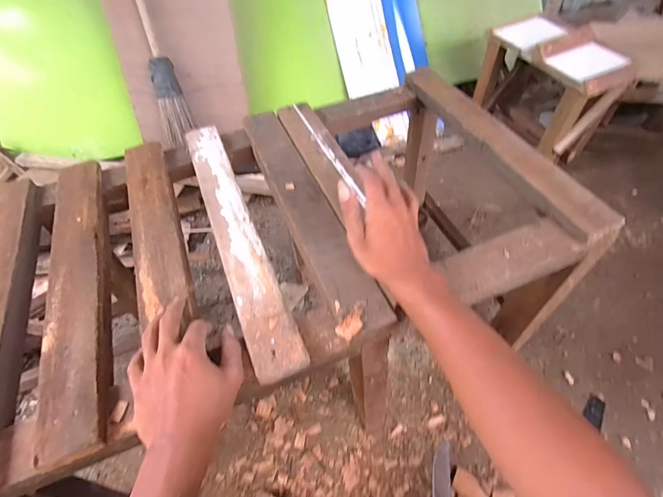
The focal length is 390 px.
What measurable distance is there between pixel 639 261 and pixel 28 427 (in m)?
1.201

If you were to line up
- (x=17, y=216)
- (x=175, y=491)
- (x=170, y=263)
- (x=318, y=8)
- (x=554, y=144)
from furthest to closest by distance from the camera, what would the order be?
(x=318, y=8) → (x=554, y=144) → (x=17, y=216) → (x=170, y=263) → (x=175, y=491)

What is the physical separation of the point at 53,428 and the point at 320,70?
117.8 cm

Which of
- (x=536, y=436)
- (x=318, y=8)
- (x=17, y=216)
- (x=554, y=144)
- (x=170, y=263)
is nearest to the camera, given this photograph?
(x=536, y=436)

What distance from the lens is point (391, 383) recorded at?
2.621 feet

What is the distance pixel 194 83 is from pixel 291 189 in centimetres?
77.4

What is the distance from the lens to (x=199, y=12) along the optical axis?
1.133 metres

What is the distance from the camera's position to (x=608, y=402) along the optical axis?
2.468ft

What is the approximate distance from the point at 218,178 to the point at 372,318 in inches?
12.72

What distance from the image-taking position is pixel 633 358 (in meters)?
0.806

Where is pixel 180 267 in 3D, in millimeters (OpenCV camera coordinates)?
(-189, 23, 483)

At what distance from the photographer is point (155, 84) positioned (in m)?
1.058

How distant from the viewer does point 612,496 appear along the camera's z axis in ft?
0.744

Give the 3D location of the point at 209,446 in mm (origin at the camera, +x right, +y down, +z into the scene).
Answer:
(-109, 176, 343)

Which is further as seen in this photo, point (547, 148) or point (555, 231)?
point (547, 148)

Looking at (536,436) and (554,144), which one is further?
(554,144)

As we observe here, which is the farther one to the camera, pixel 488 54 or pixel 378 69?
pixel 378 69

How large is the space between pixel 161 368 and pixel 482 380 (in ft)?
0.933

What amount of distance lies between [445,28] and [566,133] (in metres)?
0.585

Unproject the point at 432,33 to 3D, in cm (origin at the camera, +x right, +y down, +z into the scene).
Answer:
(35.4, -75.0, 134.1)

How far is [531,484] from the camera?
26.4 cm

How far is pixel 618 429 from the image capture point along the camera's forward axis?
0.724 metres

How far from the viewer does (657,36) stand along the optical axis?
41.39 inches
